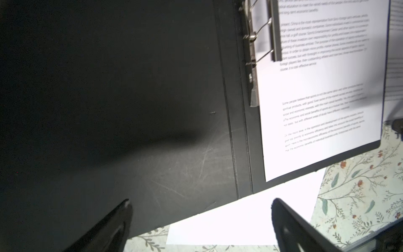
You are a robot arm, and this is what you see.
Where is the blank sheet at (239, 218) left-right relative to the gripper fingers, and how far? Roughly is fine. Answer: Roughly 5 centimetres right.
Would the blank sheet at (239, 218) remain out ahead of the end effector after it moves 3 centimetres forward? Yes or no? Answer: yes
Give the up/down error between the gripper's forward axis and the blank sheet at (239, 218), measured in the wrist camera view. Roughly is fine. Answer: 9 centimetres down in the wrist view.
